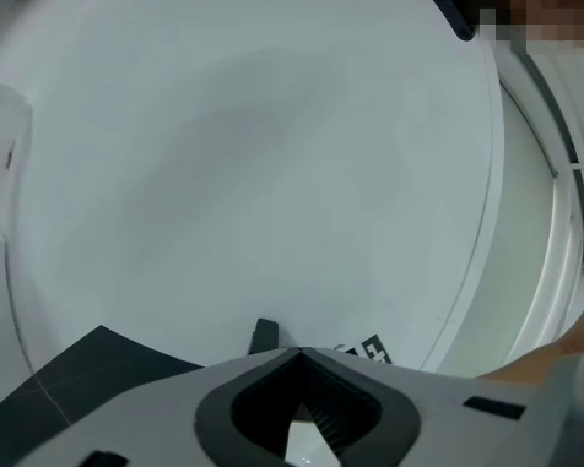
- How far is the spot at column 214, row 356 from where the picture was taken?
- 13.6 inches
- How far apart are the spot at column 151, row 289 and the spot at column 398, row 237 in real space, point to point?
- 21.4 inches
- In the actual world, the spot at column 149, row 234 is how far from the spot at column 414, row 150?
- 23.6 inches
- Along the viewing direction, how far away is the spot at column 414, row 150?
- 14.7 inches
- What's the z-distance of the spot at column 398, row 237 from the camera?
- 14.8 inches
- Which one is more in the foreground, the spot at column 149, row 234 or the spot at column 449, row 167?
- the spot at column 149, row 234
